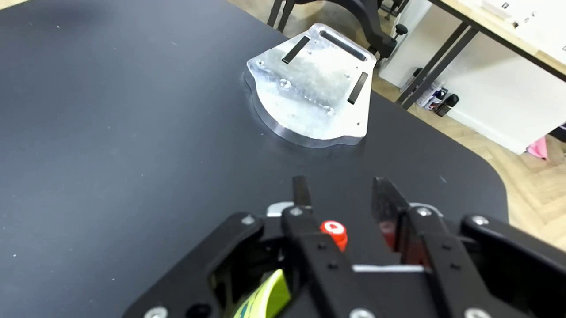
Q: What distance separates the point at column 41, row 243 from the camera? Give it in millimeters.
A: I'd estimate 252 millimeters.
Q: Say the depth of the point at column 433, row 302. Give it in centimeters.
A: 8.4 centimeters, roughly.
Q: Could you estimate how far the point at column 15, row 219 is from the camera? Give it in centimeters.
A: Maybe 25.5 centimeters.
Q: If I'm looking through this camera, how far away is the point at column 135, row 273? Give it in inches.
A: Roughly 10.4 inches.
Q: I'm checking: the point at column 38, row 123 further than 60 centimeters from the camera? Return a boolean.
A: false
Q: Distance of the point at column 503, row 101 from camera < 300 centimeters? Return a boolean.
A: true
